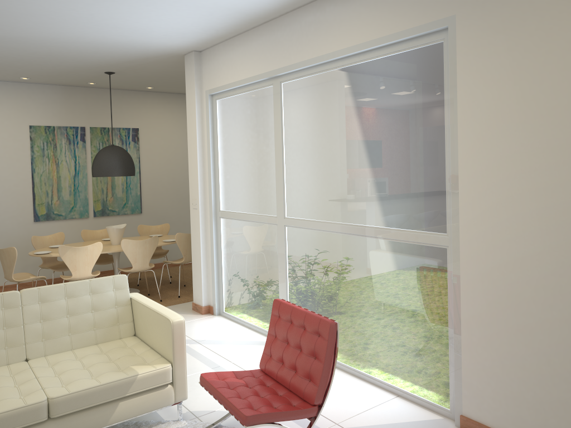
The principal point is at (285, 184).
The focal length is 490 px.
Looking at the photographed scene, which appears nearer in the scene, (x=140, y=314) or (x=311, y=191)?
(x=140, y=314)

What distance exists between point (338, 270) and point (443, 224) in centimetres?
116

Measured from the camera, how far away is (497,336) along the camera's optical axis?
3.02 meters

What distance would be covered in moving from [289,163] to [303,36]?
1.17 metres

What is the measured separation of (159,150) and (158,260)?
1990 millimetres

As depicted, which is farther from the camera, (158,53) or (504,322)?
(158,53)

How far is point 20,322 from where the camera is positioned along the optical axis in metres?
3.53

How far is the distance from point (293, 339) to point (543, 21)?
7.95ft

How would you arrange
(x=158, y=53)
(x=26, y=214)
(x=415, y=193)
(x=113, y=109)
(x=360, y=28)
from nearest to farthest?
(x=415, y=193)
(x=360, y=28)
(x=158, y=53)
(x=26, y=214)
(x=113, y=109)

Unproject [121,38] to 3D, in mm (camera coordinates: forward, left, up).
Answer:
(5276, 1755, 1569)

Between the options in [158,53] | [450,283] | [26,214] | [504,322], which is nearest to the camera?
[504,322]

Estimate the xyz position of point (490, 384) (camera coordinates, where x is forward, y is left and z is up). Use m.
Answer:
(3.08, -1.28, -1.25)

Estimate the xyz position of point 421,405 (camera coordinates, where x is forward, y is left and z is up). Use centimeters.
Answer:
(358, -99, -160)

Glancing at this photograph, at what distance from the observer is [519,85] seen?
9.33ft

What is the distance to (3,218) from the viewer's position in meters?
7.47

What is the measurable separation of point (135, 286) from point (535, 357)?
19.9ft

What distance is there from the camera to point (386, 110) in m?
3.74

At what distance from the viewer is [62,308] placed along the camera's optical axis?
371 cm

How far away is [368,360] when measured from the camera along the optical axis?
4.01 meters

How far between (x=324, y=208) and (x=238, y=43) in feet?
6.94

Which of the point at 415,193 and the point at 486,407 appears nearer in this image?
the point at 486,407

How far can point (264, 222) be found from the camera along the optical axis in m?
5.13

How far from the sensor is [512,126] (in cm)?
289
